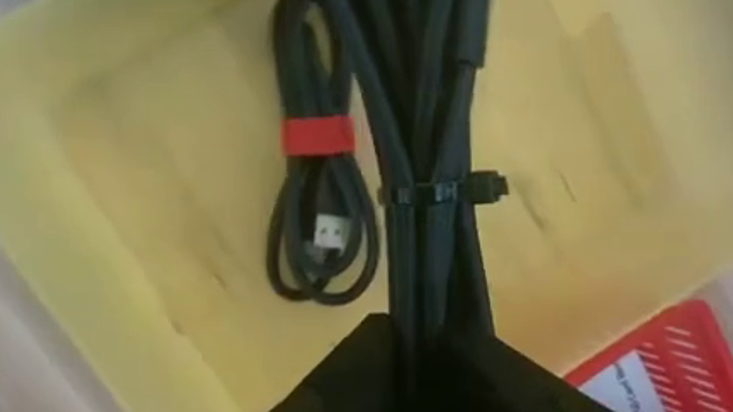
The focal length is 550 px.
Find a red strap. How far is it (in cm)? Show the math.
Pixel: (318, 136)
Edges: (282, 137), (353, 134)
Size in pixels = √((353 − 282)² + (137 − 134)²) = 71 px
Real size ≈ 2.7 cm
Depth = focal length × real size / size in pixels = 550 × 2.7 / 71 = 20.9 cm
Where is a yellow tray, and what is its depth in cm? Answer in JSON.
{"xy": [95, 114], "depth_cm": 21.8}
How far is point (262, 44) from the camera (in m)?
0.225
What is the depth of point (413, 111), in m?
0.098
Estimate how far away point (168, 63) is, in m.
0.220
